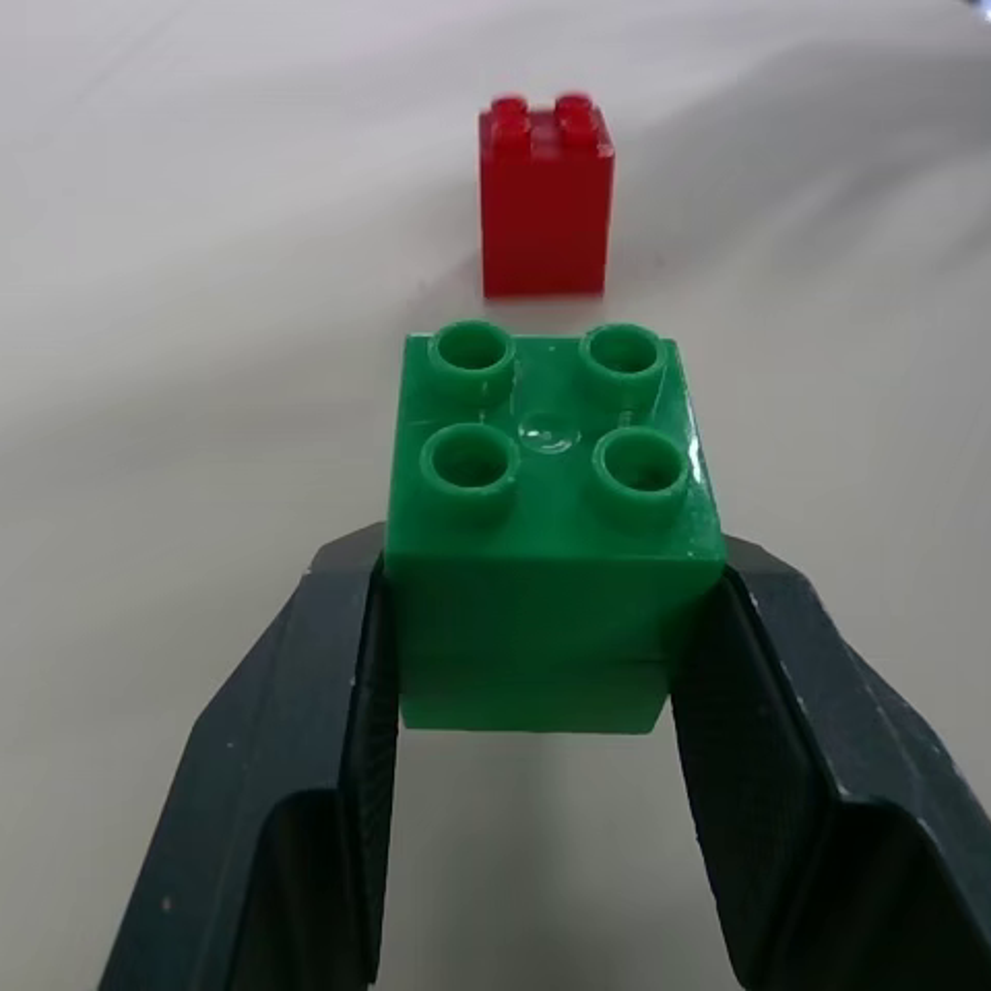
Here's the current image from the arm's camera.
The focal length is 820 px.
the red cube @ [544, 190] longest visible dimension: 5cm
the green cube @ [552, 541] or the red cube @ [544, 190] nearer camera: the green cube
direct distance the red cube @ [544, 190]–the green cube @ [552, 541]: 15cm
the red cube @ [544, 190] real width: 3cm
